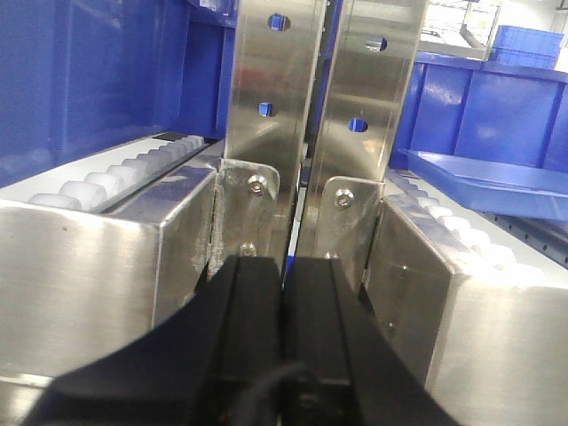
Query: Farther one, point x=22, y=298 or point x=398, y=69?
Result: Point x=398, y=69.
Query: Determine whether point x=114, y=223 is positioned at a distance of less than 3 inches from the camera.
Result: No.
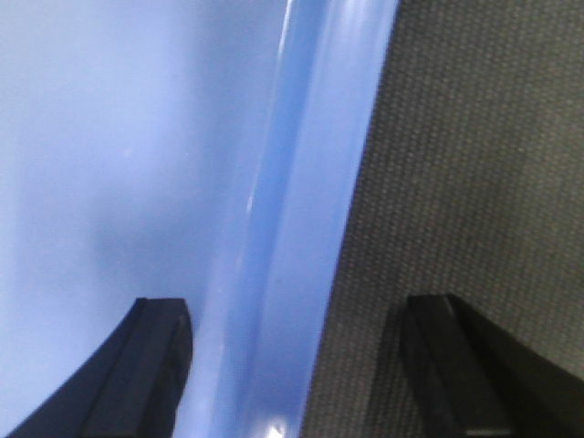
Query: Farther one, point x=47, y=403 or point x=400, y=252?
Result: Point x=400, y=252.
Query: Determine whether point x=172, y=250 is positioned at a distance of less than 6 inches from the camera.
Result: Yes.
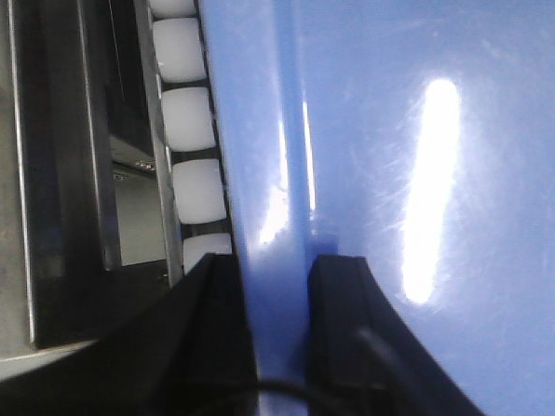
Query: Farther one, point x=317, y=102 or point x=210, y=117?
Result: Point x=210, y=117.
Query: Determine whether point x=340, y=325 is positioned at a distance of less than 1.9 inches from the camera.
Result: No.
